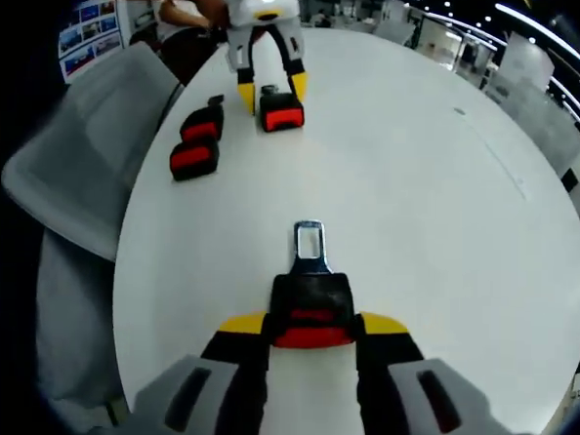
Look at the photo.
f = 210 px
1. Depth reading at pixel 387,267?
roughly 0.142 meters
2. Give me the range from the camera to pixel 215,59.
roughly 0.518 meters
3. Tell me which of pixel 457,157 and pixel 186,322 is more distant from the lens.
pixel 457,157
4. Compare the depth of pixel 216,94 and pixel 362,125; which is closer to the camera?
pixel 362,125
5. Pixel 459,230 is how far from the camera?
roughly 0.153 meters
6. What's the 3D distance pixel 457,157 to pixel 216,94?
roughly 0.416 meters
